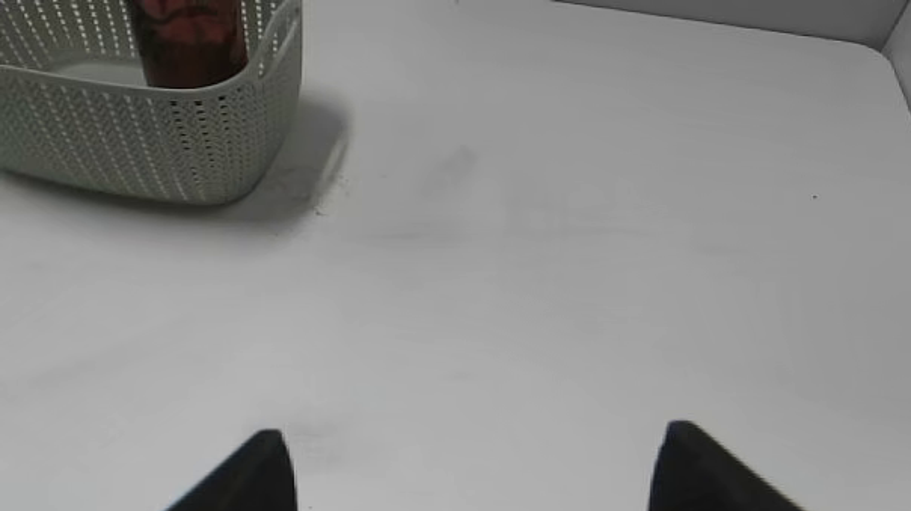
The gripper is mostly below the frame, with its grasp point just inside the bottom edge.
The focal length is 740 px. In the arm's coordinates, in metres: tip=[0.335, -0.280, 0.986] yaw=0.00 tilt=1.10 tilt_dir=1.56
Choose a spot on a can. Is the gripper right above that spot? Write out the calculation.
Can: at (187, 38)
Going straight down, the gripper lands: below the picture
Offset right in the picture ≈ -0.139 m
Offset up in the picture ≈ 0.298 m
Picture right, in the arm's axes = (cos(yaw), sin(yaw)) = (cos(0.00), sin(0.00)) = (1.000, 0.000)
Picture up, in the arm's axes = (-sin(yaw), cos(yaw)) = (0.000, 1.000)
Move = offset right × picture right + offset up × picture up = -0.139 × (1.000, 0.000) + 0.298 × (0.000, 1.000) = (-0.139, 0.298) m
Goal = tip + move = (0.335, -0.280) + (-0.139, 0.298) = (0.196, 0.018) m
Distance to move = √((-0.139)² + 0.298²) = 0.329 m
Lined up (within 0.02 m)? 0.329 ≥ 0.02, so no
